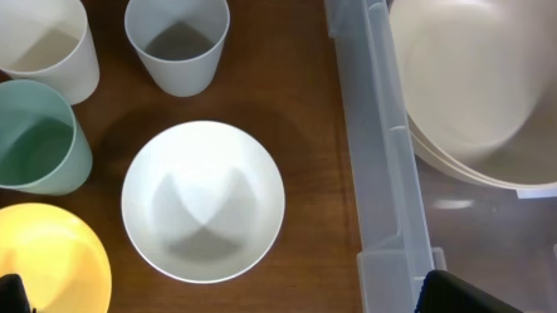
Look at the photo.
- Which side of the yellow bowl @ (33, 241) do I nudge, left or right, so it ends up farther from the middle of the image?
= right
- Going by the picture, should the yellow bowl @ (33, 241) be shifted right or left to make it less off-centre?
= right
